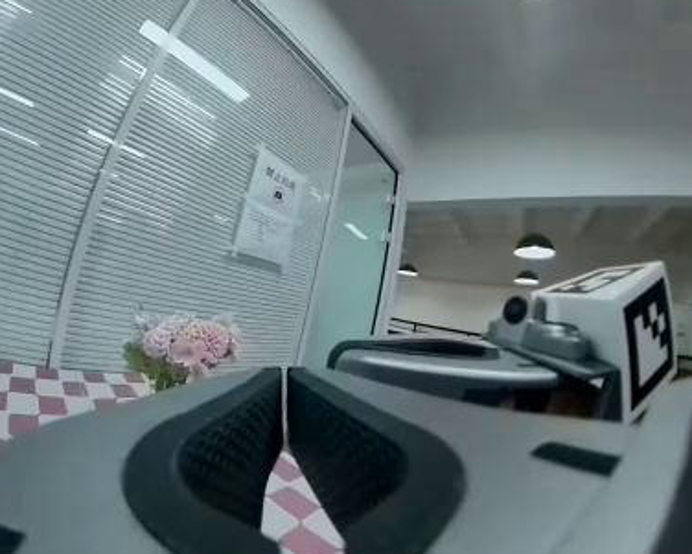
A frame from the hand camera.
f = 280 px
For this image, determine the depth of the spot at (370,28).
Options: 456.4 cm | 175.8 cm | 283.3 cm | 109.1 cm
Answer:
175.8 cm
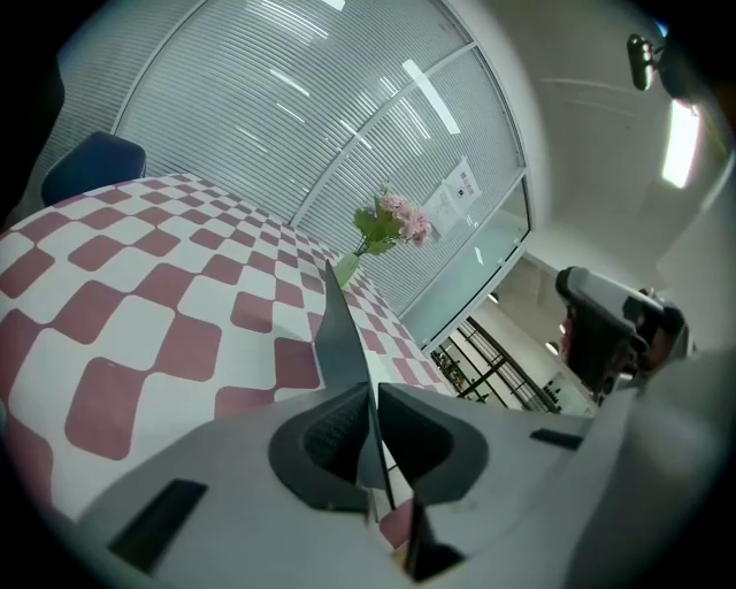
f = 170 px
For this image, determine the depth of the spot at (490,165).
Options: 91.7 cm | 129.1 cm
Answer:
91.7 cm
